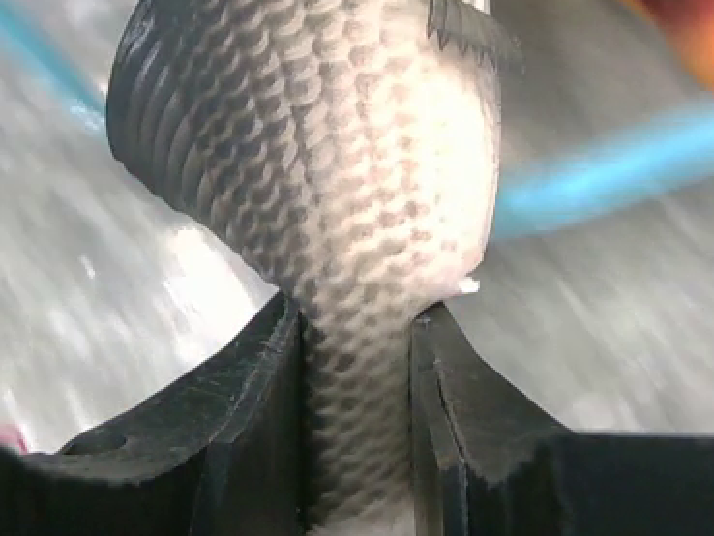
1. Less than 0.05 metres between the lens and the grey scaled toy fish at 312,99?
no
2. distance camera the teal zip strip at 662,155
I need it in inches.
approximately 8.9 inches
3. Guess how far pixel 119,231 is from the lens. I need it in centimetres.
approximately 24.2 centimetres
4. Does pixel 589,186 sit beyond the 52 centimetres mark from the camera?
no
